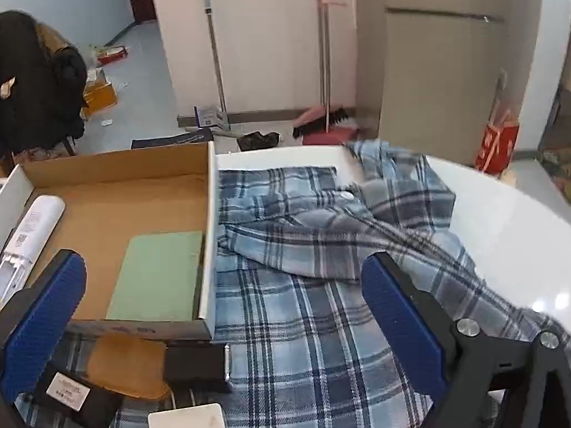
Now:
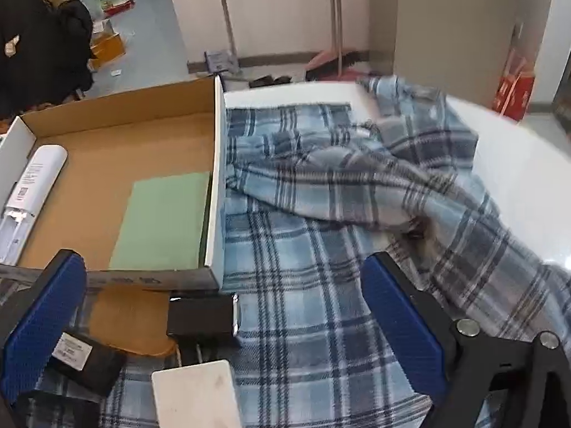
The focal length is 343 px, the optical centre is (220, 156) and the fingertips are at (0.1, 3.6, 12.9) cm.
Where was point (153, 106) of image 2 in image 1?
[149, 165]
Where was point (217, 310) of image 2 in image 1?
[210, 357]
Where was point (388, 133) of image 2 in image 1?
[371, 196]
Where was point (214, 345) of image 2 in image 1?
[206, 390]
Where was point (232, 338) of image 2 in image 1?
[224, 383]
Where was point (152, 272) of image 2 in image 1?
[148, 322]
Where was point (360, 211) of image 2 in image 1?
[343, 269]
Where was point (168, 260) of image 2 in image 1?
[164, 312]
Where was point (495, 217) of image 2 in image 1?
[470, 270]
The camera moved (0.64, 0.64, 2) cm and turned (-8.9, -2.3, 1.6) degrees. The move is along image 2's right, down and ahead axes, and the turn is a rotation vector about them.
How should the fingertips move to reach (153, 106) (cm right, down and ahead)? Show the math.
In image 1: (149, 165)
Lens distortion: small
With the camera's turn undone = (149, 165) rotated by (8.9, 2.3, -1.6) degrees = (162, 113)
Parallax in x = 162 − 153 = 9 px, too small to triangulate
Depth ≈ 33.4 cm
Right of the camera = (x − centre x) × depth / focal length = (153 − 220) × 33.4 / 343 = -6.5 cm
Down from the camera = (y − centre y) × depth / focal length = (106 − 156) × 33.4 / 343 = -4.9 cm
Offset = (right, down, depth) − fingertips = (-6.5, -4.9, 33.4) − (0.1, 3.6, 12.9) = (-6.6, -8.5, 20.5) cm
Between the fingers? no
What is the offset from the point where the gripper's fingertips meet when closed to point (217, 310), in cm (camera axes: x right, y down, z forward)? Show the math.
In image 1: (210, 357)
Lens distortion: too large to triangulate
Depth ≈ 18.1 cm
Right of the camera ≈ -0.2 cm
Down from the camera ≈ 8.8 cm
Offset = (right, down, depth) − fingertips = (-0.2, 8.8, 18.1) − (0.1, 3.6, 12.9) = (-0.3, 5.2, 5.2) cm
Between the fingers? no
